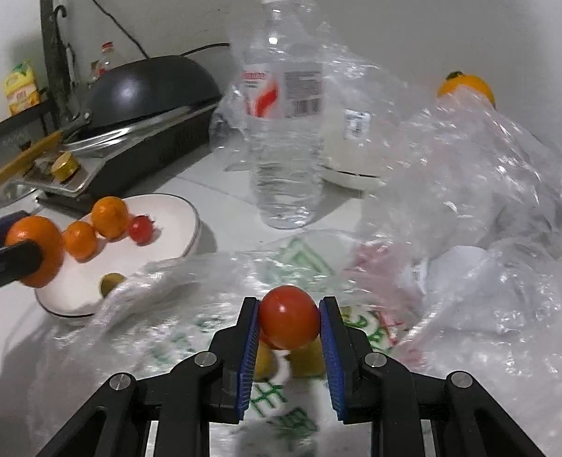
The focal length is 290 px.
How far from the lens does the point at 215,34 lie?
53.2cm

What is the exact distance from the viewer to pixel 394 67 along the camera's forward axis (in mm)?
430

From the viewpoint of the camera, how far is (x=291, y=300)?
11.0 cm

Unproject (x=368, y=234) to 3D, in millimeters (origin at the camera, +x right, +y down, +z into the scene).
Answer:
(60, 4, 191)

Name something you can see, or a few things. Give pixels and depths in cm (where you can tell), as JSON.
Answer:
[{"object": "red tomato", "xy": [289, 316], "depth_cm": 10.7}, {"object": "orange", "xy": [53, 251], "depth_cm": 12.7}, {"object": "clear plastic bag", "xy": [200, 326]}, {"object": "plate", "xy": [181, 209], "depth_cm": 27.2}]

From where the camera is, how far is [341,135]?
298 mm

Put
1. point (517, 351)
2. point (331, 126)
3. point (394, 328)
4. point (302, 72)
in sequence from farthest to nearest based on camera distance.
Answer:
point (331, 126)
point (302, 72)
point (394, 328)
point (517, 351)

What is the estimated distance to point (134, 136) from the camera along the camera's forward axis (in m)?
0.347

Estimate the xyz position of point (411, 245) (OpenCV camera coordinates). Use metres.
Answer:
(0.079, 0.010, 0.161)

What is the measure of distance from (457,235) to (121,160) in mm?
370

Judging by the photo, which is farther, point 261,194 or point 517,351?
point 261,194

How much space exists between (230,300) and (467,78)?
0.429 metres

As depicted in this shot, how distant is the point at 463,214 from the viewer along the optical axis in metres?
0.144

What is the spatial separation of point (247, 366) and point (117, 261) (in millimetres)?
221

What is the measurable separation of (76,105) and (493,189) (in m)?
1.209

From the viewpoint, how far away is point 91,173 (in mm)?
276

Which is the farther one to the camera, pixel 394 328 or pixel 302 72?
pixel 302 72

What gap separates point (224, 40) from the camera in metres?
0.533
